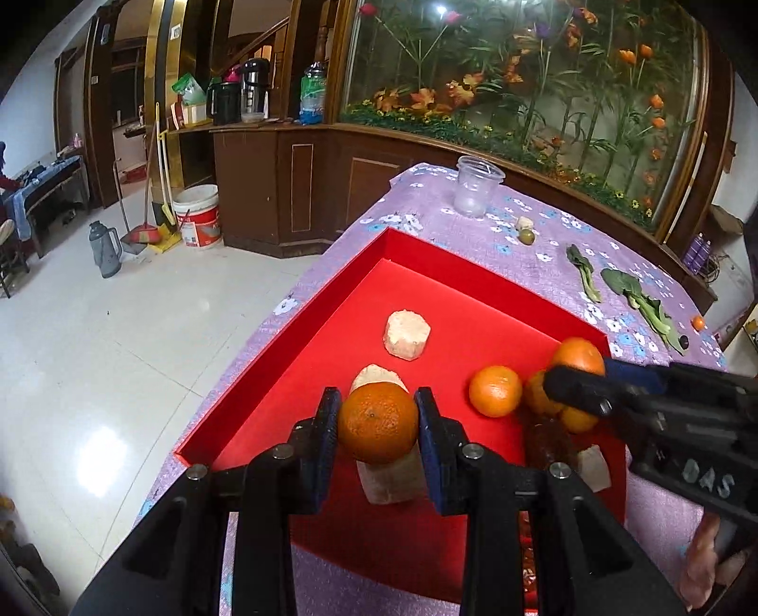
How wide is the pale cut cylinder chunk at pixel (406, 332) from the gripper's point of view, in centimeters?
Roughly 2.7 centimeters.
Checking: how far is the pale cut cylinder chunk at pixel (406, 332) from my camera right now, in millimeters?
Roughly 186 millimeters.
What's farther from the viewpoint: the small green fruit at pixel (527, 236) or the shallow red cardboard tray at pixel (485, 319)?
The small green fruit.
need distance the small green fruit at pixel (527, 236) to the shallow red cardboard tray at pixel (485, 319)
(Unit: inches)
Roughly 9.1 inches.
